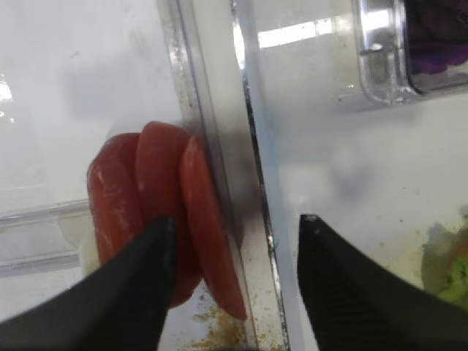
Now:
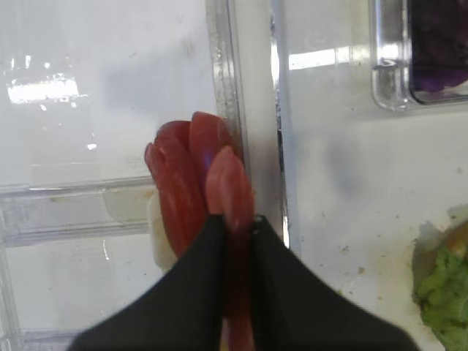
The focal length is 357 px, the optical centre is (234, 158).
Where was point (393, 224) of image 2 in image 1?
[395, 231]
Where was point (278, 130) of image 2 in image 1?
[253, 134]
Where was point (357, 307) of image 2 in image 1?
on the gripper
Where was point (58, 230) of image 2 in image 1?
[13, 264]
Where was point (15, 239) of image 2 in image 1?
out of view
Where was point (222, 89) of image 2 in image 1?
[185, 88]
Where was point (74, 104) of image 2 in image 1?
[11, 119]
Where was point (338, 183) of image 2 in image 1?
[329, 188]
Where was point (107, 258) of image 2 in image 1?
hidden
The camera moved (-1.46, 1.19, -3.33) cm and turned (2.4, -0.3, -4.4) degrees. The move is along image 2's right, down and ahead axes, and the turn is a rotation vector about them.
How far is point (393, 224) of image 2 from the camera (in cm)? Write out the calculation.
In image 1: (395, 231)
Lens distortion: small
Without the rotation = (395, 231) rotated by (-2.4, 0.3, 4.4) degrees = (392, 259)
Parallax in y = 259 - 224 = 35 px
Pixels from centre = 259 - 158 = 101 px
Depth = (focal length · move down - pixels from centre · move ahead) / parallax = (357 · 1.19 - 101 · (-3.33)) / 35 = (424.83 - (-336.33)) / 35 = 761.16 / 35 = 21.7 cm
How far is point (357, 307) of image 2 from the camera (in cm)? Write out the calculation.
In image 1: it moves with the camera, so can't triangulate
Depth by eye ≈ 6.5 cm
